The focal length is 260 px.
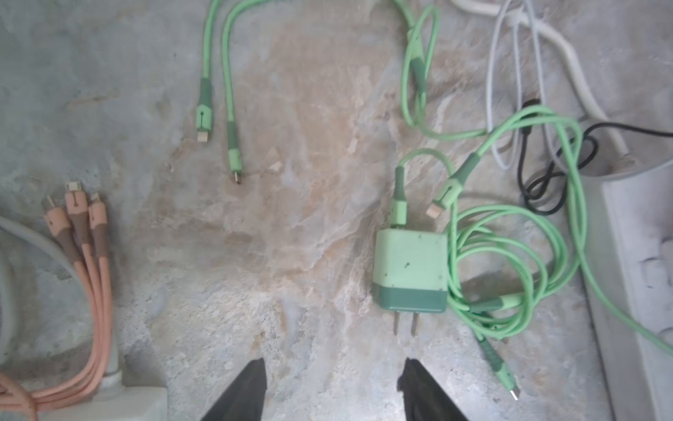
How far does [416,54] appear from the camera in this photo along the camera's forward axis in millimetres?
190

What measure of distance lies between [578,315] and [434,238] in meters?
0.136

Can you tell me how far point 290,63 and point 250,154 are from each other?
0.066 m

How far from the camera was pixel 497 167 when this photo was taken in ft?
0.640

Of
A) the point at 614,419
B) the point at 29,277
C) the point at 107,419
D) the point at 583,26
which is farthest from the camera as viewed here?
the point at 583,26

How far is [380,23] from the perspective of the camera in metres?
0.195

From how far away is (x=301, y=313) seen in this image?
0.170 meters

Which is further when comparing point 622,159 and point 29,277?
point 622,159

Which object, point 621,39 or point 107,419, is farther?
point 621,39

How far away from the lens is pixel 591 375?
189 mm

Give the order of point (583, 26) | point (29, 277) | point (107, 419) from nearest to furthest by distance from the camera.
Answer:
point (107, 419) < point (29, 277) < point (583, 26)

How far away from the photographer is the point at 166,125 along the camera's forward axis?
173mm

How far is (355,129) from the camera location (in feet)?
0.608

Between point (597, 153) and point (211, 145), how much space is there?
0.930 ft

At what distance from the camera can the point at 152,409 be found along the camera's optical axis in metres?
0.138

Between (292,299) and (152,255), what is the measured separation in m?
0.091

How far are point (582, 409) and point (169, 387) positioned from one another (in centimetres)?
28.5

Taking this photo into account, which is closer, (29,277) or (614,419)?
(29,277)

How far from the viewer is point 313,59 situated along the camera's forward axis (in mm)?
187

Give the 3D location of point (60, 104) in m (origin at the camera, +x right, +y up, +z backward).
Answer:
(-0.173, 0.062, -0.167)

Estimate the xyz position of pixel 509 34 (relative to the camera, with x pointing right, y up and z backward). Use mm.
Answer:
(132, 125, -206)

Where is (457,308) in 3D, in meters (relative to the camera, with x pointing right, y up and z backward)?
(0.080, -0.061, -0.171)

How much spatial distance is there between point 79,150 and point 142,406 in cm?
14.8
